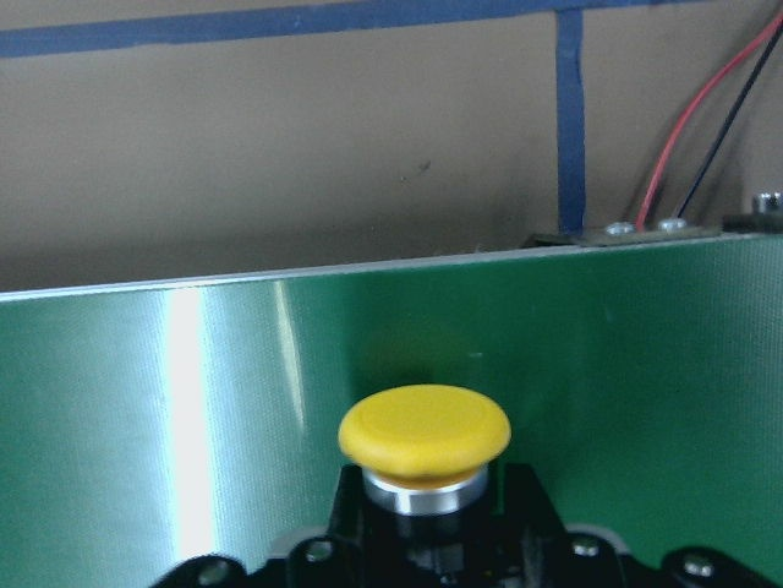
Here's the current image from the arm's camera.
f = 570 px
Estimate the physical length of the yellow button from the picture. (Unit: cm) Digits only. 4
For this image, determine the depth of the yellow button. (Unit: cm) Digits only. 13
